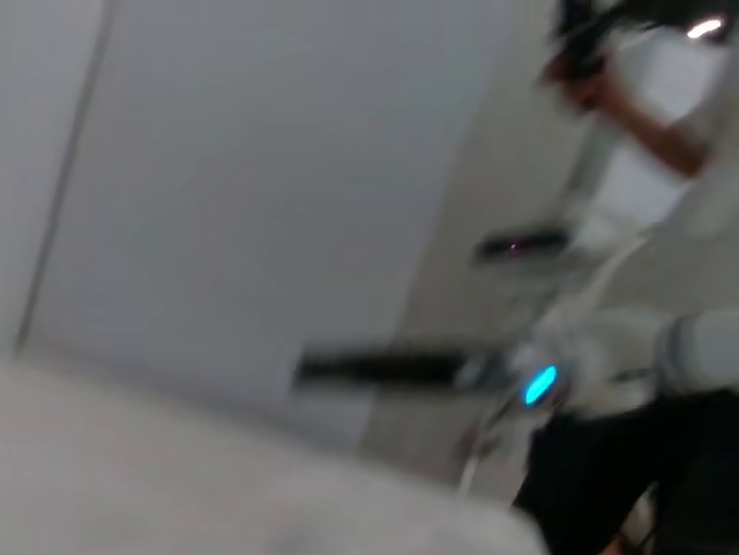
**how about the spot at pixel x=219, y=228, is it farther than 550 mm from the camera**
yes

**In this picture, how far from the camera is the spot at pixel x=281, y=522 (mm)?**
628 mm

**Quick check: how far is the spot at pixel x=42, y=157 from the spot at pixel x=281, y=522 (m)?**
0.412 m

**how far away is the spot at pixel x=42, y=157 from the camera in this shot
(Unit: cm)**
68.4 cm

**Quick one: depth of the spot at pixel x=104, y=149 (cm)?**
71.5 cm

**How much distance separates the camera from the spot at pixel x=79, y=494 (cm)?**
59.0 cm

